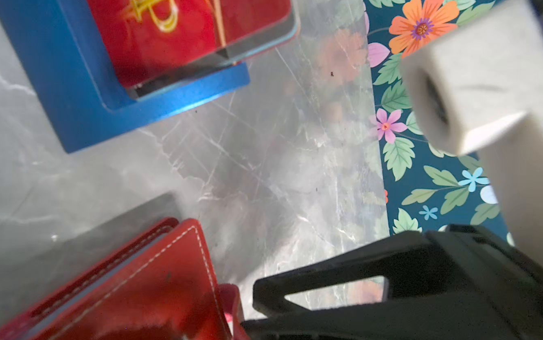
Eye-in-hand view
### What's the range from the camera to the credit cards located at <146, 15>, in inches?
Maybe 2.8 in.

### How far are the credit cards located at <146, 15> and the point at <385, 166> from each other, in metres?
0.564 m or so.

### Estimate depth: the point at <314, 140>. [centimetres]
Looks like 26.0 cm.

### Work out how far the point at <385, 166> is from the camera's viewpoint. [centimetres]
That's 57.8 cm.

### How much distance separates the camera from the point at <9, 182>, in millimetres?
That's 62 mm.

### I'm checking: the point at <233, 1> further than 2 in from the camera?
yes

